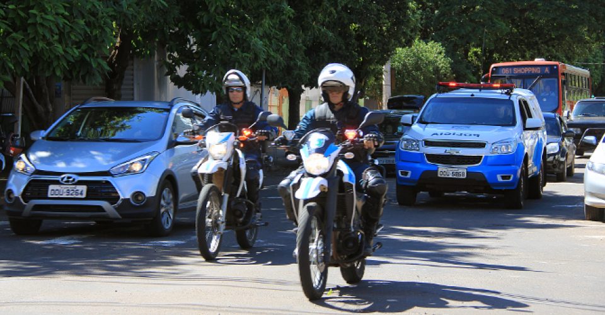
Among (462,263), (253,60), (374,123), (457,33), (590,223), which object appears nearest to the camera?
(374,123)

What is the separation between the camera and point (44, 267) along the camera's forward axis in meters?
9.23

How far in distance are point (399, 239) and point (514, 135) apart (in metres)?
4.91

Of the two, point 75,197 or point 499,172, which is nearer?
point 75,197

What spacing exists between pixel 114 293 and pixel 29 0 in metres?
7.63

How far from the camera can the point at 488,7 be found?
1743 inches

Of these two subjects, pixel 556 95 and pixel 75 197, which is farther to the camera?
pixel 556 95

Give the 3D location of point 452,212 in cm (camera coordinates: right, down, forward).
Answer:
(229, 84, 1554)

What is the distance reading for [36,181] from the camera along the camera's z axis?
37.2ft

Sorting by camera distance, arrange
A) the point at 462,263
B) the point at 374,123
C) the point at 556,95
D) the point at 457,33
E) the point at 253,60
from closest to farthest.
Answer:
the point at 374,123, the point at 462,263, the point at 253,60, the point at 556,95, the point at 457,33

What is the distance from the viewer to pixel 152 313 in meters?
6.90

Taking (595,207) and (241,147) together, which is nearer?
(241,147)

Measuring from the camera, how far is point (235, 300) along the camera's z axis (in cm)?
743

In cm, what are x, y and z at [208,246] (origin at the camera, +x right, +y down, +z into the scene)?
(-90, 84, 966)

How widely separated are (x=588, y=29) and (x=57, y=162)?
122 feet

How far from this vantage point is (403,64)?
53.0 metres

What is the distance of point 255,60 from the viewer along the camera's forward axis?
20.0 metres

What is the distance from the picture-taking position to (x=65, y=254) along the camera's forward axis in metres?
10.2

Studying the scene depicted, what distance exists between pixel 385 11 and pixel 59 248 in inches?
880

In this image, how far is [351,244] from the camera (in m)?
7.76

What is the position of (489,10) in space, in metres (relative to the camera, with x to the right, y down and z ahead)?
(8.21, -6.45, 44.50)

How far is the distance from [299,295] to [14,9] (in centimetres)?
836

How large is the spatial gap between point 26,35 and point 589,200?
8.19 m
